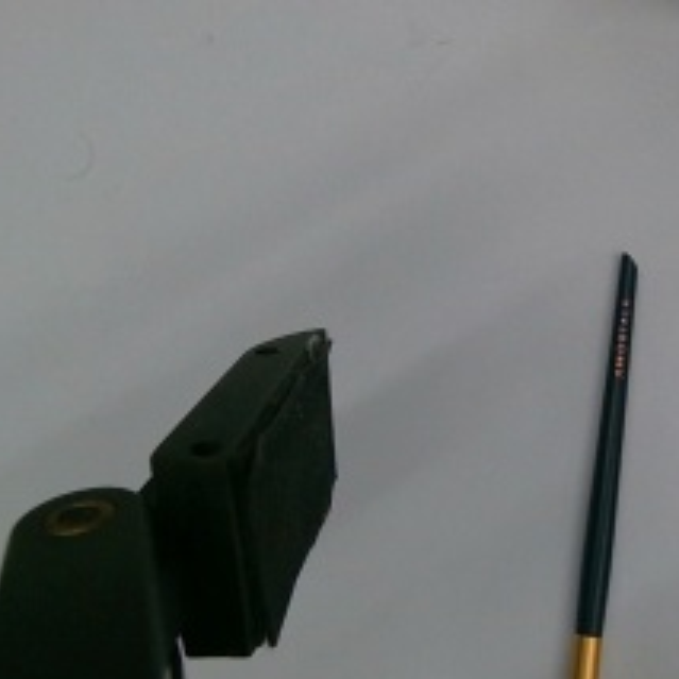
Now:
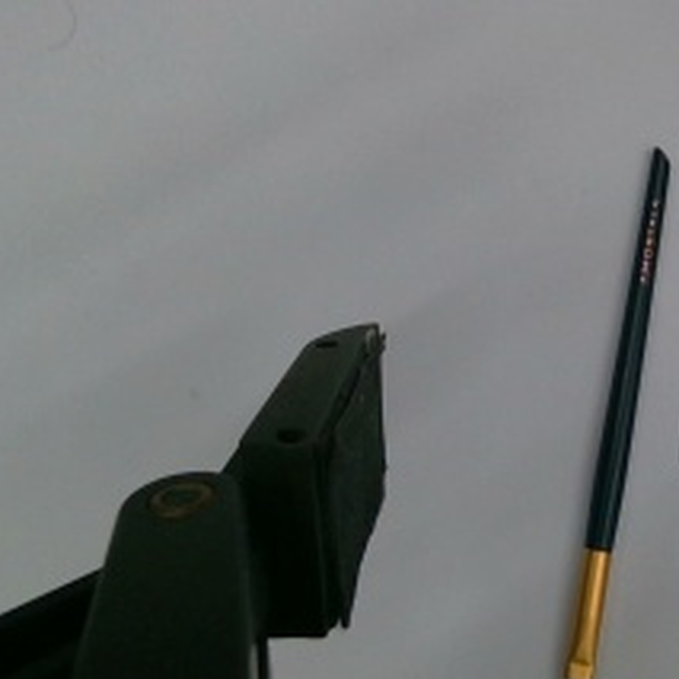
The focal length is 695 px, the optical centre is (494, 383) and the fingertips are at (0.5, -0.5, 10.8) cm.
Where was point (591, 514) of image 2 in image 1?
[580, 598]
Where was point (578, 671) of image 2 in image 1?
out of view
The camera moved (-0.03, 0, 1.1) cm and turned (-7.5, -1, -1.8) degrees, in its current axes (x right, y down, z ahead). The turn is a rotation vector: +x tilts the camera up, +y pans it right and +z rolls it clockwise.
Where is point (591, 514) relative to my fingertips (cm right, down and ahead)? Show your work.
Same point in image 1: (580, 598)
Lens distortion: small
Corrected for the turn = (580, 598) rotated by (7.5, 1, 1.8) degrees = (584, 505)
Parallax in y = 505 - 514 = -9 px, too small to triangulate
Depth by eye ~ 18.6 cm
Right of the camera = (x - centre x) * depth / focal length = (591 - 494) * 18.6 / 695 = 2.6 cm
Down from the camera = (y - centre y) * depth / focal length = (514 - 383) * 18.6 / 695 = 3.5 cm
Offset = (right, down, depth) - fingertips = (2.6, 3.5, 18.6) - (0.5, -0.5, 10.8) = (2.1, 4.0, 7.8) cm
Between the fingers? no
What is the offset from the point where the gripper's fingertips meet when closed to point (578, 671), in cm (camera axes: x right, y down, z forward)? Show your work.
Same point in image 1: out of view, so can't triangulate
Depth by eye ~ 18.1 cm
Right of the camera = (x - centre x) * depth / focal length = (578 - 494) * 18.1 / 695 = 2.2 cm
Down from the camera = (y - centre y) * depth / focal length = (671 - 383) * 18.1 / 695 = 7.5 cm
Offset = (right, down, depth) - fingertips = (2.2, 7.5, 18.1) - (0.5, -0.5, 10.8) = (1.7, 8.0, 7.3) cm
Between the fingers? no
